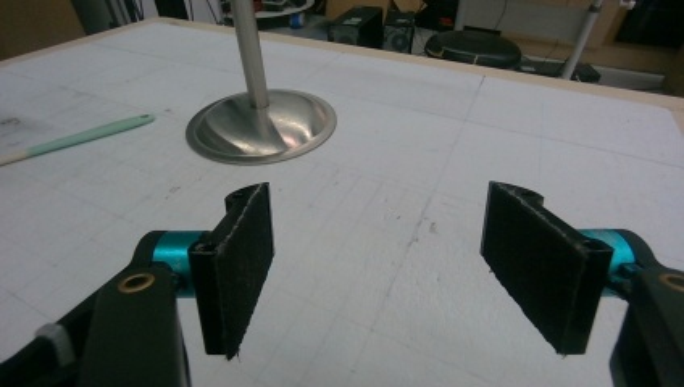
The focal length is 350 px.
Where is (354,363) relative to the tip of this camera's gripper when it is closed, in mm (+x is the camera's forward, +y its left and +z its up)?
(61, 3, -76)

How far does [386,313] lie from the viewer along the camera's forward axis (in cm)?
19.3

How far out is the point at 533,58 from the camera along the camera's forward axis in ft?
6.15

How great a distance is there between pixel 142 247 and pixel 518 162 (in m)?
0.30

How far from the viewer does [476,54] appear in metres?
1.09

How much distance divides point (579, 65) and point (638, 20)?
1.202ft

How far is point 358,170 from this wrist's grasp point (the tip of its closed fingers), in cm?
18.4

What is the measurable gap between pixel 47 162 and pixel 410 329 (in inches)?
13.20

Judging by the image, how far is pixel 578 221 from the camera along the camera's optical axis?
246 millimetres

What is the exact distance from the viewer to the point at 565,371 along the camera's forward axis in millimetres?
169

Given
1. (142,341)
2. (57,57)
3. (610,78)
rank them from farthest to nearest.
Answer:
(610,78), (57,57), (142,341)

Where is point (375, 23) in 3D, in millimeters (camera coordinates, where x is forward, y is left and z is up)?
(1821, -176, 892)

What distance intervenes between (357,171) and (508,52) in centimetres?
104.9

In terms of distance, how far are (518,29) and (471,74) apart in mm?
1565

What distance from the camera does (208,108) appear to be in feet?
1.21

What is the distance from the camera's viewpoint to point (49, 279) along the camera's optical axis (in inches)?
8.32

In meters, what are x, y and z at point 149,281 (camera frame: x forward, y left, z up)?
(0.062, 0.034, -0.016)

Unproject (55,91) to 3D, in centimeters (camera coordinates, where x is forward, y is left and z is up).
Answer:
(42.0, 34.5, 12.5)

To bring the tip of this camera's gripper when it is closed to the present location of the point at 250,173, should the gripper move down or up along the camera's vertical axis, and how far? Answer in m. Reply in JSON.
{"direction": "up", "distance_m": 0.025}

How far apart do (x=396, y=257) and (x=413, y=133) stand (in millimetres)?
156

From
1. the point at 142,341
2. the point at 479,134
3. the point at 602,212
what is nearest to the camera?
the point at 142,341

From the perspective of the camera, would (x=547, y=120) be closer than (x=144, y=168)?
No

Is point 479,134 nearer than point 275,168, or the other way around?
point 275,168

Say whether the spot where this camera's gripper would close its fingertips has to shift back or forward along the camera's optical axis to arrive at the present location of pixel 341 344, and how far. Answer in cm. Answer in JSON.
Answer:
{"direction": "forward", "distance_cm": 6.8}

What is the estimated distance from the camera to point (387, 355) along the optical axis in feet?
0.58

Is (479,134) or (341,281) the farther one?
(479,134)

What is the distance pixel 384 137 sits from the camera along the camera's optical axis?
33.2 centimetres
